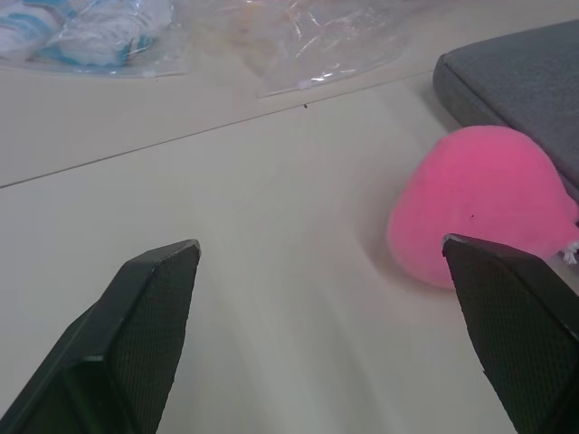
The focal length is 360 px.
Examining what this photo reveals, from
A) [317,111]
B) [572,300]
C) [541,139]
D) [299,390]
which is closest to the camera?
[572,300]

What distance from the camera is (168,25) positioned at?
39.5 cm

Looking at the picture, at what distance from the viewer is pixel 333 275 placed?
0.199 metres

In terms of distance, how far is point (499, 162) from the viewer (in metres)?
0.177

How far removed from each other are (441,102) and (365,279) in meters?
0.193

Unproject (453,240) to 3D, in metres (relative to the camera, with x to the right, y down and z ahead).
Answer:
(0.044, 0.007, 0.096)

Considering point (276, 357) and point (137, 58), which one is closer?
point (276, 357)

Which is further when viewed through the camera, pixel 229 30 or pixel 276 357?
pixel 229 30

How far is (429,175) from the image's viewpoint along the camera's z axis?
0.183 meters

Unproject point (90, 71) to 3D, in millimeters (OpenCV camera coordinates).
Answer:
(-209, -151, 368)

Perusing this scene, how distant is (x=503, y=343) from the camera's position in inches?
2.91

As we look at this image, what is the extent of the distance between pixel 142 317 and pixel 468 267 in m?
0.075

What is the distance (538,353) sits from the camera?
2.50 inches

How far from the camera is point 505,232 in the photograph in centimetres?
17.1

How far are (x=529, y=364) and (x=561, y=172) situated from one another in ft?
0.624

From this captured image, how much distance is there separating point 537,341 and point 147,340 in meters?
0.072

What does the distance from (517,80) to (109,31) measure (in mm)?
401

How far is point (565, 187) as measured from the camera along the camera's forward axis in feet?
0.662

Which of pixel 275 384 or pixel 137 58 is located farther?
pixel 137 58

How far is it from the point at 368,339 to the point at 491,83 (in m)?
0.216

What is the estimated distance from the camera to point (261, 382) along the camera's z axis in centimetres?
16.0

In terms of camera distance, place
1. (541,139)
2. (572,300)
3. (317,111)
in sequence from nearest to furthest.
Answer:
(572,300)
(541,139)
(317,111)

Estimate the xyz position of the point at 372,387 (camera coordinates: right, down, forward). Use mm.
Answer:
(37, 77, 157)
